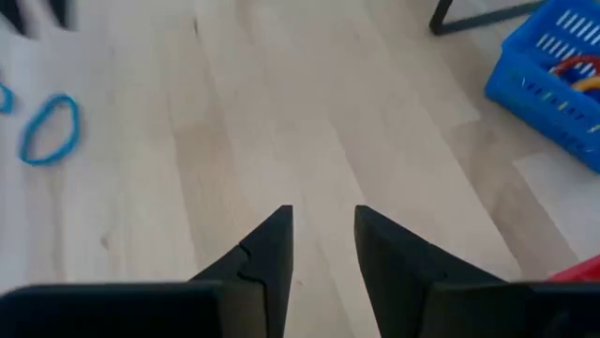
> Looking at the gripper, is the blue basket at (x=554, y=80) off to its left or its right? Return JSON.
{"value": "right"}
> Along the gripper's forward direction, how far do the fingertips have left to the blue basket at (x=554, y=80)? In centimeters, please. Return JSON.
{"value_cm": 15.1}
